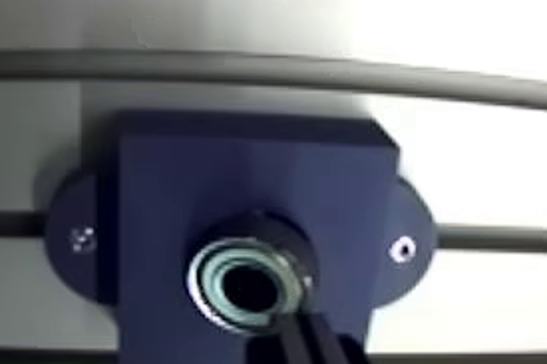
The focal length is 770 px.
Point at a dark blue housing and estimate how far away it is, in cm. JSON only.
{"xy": [182, 187], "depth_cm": 20.0}
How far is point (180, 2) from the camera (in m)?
0.199
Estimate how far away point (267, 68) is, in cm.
21.3
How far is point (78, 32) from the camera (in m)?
0.203
